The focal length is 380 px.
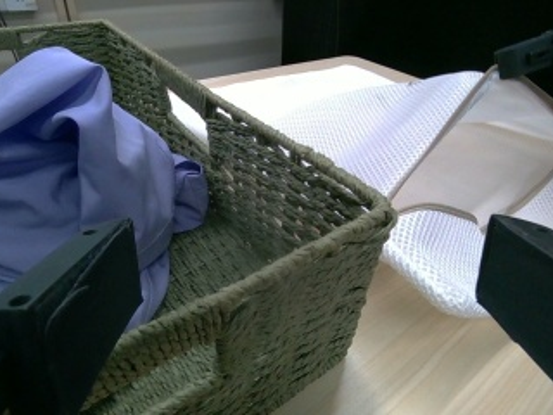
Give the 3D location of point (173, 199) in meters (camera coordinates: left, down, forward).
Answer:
(0.071, -0.005, 0.259)

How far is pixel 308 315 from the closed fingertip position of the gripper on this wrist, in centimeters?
6.9

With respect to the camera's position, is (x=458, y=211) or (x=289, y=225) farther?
(x=458, y=211)

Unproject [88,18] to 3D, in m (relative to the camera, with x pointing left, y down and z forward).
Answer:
(0.658, -0.664, 1.298)

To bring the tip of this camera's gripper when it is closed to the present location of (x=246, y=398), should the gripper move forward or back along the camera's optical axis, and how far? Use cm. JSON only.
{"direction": "forward", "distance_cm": 6.2}

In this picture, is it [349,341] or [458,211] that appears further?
[458,211]

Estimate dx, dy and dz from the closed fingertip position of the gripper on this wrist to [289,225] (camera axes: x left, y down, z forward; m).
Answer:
(0.000, 0.003, 0.110)

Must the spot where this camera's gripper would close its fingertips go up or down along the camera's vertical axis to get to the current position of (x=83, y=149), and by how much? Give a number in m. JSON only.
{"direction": "up", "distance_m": 0.035}

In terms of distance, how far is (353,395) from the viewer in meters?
0.214

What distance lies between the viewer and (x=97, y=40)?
0.385 meters

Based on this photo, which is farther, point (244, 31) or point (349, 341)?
point (244, 31)

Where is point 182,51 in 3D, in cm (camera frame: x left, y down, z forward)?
(40.2, -66.6, 158.8)

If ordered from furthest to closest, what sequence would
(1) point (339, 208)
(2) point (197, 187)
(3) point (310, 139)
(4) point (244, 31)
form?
1. (4) point (244, 31)
2. (3) point (310, 139)
3. (2) point (197, 187)
4. (1) point (339, 208)

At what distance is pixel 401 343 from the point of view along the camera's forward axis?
0.244 m

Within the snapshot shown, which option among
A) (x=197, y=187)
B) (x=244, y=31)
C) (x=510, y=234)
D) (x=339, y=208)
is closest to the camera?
(x=510, y=234)

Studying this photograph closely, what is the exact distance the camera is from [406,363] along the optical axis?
0.232 metres

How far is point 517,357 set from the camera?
242 mm

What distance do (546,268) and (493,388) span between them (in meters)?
0.194

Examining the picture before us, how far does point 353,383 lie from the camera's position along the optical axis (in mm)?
220

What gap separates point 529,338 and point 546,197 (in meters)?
0.369

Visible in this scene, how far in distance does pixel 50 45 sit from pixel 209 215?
0.241 meters

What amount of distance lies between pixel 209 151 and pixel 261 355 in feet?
0.513

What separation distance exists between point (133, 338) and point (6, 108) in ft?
0.416

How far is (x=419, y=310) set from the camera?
0.266 metres

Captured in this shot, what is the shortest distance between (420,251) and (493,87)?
15.6cm

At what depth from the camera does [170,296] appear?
0.254 metres

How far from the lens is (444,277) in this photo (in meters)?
0.268
